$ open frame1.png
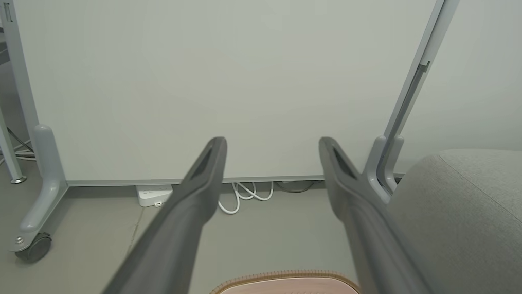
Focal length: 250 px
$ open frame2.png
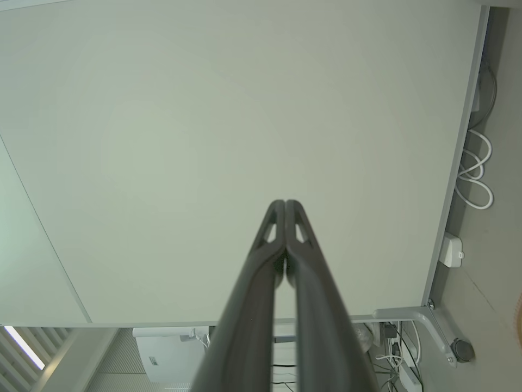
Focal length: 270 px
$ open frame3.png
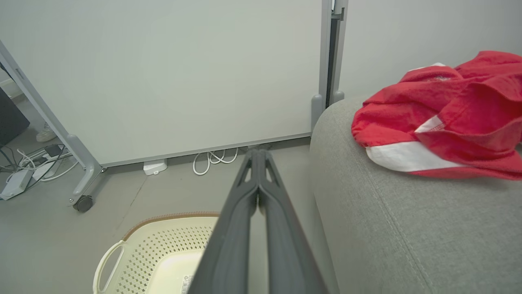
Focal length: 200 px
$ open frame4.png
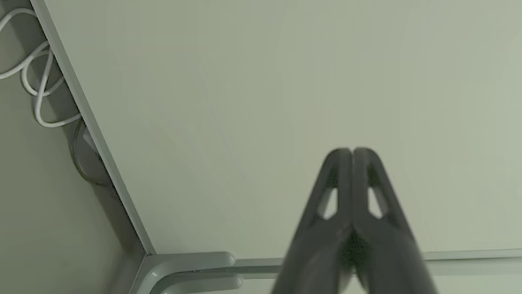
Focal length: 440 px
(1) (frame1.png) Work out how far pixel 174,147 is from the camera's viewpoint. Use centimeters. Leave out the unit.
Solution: 69.8
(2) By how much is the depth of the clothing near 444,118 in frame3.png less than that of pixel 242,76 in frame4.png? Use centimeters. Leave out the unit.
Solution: 47.9
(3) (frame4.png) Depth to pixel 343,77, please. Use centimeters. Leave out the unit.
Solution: 65.5
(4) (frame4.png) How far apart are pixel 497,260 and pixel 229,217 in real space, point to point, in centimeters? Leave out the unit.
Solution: 55.0
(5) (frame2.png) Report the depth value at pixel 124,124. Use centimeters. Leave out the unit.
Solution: 64.9
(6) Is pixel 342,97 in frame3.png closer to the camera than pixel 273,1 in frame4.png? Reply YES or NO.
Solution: NO.
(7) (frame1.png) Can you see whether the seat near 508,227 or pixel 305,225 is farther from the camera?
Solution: pixel 305,225
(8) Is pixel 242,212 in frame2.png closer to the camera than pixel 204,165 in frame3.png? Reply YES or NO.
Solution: YES.
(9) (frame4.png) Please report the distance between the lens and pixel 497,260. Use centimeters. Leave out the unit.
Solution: 82.3
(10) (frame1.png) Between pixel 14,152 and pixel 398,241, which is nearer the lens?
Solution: pixel 398,241
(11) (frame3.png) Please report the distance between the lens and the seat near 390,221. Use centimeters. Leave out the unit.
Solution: 22.3
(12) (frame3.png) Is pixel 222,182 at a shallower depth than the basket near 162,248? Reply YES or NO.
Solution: NO.
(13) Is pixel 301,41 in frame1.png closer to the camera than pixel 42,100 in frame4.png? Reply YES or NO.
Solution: YES.
